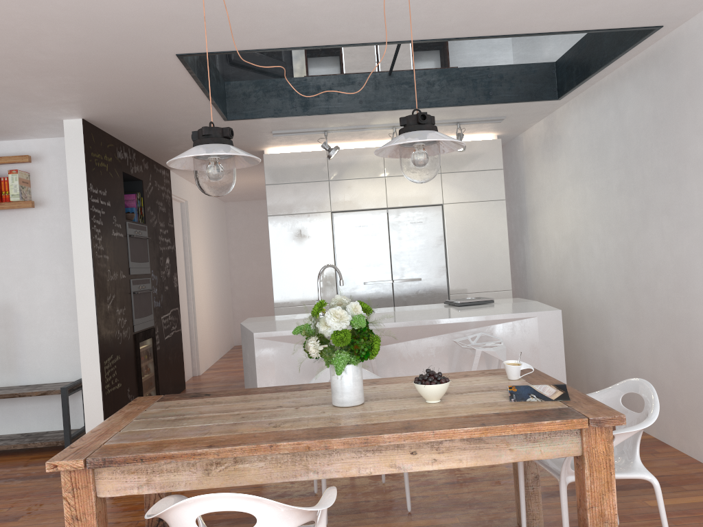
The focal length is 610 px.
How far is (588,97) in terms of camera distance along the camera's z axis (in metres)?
4.68

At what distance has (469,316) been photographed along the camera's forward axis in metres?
4.21

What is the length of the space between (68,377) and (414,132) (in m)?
3.97

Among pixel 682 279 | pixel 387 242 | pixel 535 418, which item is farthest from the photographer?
pixel 387 242

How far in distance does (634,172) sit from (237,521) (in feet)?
10.8

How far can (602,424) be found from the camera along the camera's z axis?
2.02 meters

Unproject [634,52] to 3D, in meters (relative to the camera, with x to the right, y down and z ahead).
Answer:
(1.79, -1.34, 3.86)

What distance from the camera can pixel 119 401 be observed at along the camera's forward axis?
4827 millimetres

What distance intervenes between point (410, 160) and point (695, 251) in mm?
2029

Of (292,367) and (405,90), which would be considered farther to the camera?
(405,90)

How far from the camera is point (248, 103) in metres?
4.83

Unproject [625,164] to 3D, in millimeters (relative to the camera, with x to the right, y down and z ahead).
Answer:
(1879, -680, 4171)

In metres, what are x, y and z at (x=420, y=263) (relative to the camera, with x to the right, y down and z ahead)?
(0.69, 0.00, 6.12)

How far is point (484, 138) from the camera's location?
627cm

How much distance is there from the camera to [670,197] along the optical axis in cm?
366

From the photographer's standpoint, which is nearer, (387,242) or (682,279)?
(682,279)

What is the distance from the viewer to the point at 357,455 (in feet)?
6.69

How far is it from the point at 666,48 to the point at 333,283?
354 centimetres

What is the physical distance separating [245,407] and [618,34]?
326 centimetres

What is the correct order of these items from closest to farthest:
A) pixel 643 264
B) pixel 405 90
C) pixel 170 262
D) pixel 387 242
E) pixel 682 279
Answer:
1. pixel 682 279
2. pixel 643 264
3. pixel 405 90
4. pixel 387 242
5. pixel 170 262

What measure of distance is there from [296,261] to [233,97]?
1.83 m

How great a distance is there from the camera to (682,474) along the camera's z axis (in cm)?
338
